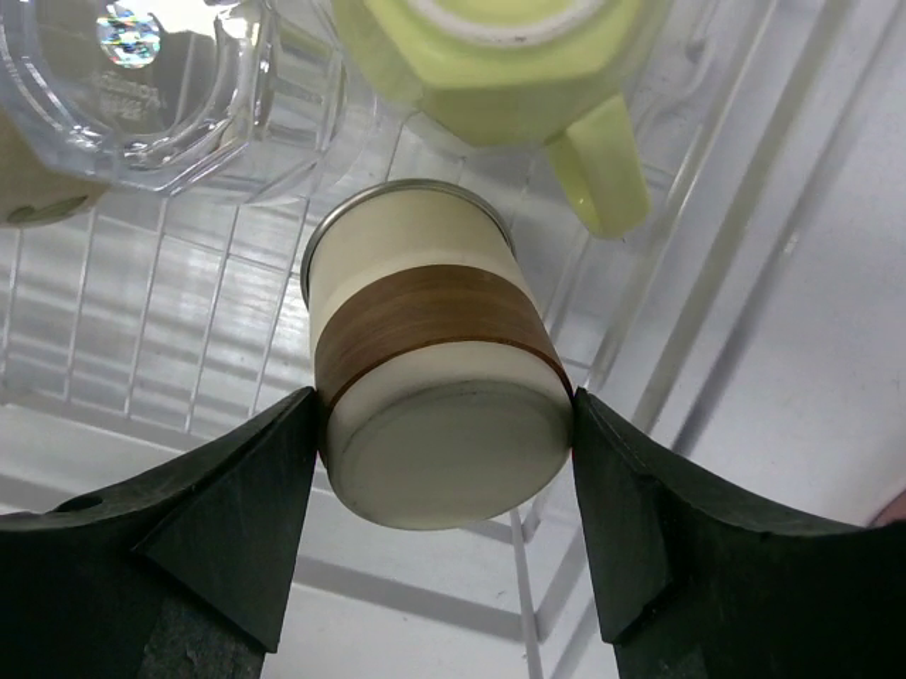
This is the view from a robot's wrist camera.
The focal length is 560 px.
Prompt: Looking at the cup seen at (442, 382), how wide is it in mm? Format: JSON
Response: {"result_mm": 60}

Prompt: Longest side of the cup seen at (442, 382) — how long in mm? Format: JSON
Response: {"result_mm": 105}

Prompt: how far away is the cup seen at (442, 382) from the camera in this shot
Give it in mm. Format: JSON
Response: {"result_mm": 123}

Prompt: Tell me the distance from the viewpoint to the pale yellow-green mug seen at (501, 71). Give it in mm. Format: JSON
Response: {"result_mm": 101}

